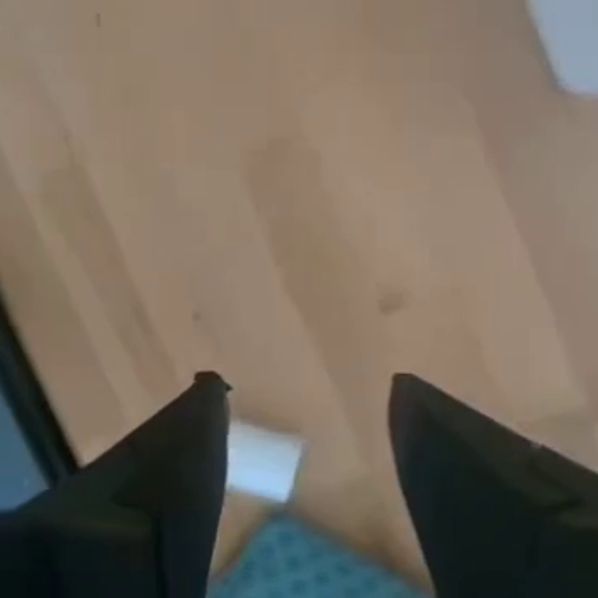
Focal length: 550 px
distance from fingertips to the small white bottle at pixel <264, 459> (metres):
0.236
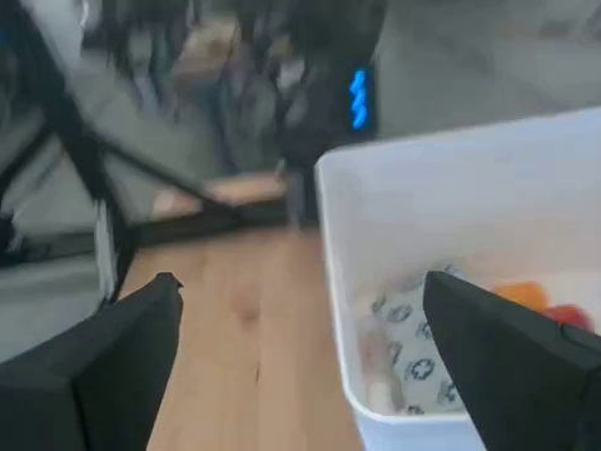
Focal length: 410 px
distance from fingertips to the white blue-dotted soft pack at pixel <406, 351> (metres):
0.407
